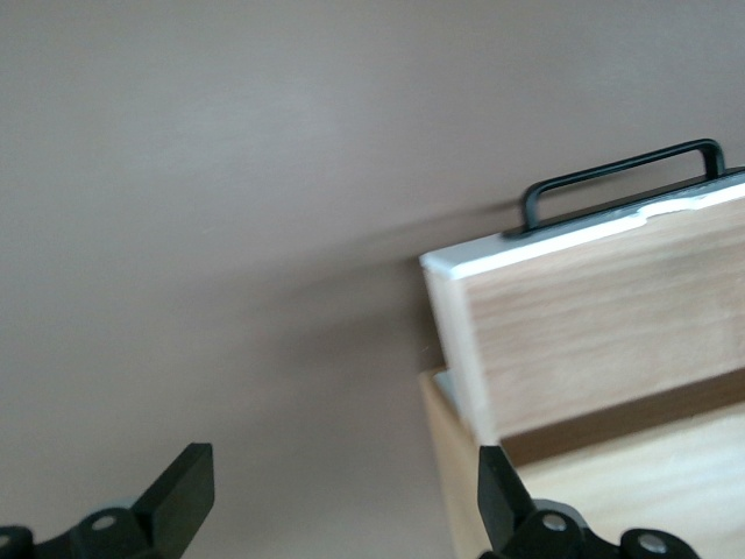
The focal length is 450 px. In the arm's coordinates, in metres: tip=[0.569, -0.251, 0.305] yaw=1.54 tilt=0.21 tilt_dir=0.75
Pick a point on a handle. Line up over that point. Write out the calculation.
Handle: pixel (712, 154)
Where the gripper would land: (320, 275)
Error right in the picture ≈ 0.320 m
Error up in the picture ≈ 0.110 m
Picture right, in the arm's axes = (cos(yaw), sin(yaw)) = (cos(1.54), sin(1.54)) = (0.031, 1.000)
Picture up, in the arm's axes = (-sin(yaw), cos(yaw)) = (-1.000, 0.031)
Move = error right × picture right + error up × picture up = 0.320 × (0.031, 1.000) + 0.110 × (-1.000, 0.031) = (-0.100, 0.323) m
New position = tip + move = (0.569, -0.251) + (-0.100, 0.323) = (0.469, 0.072) m
Length of the move = √((-0.100)² + 0.323²) = 0.338 m
Lined up before moving (within 0.02 m)? 0.338 ≥ 0.02, so no
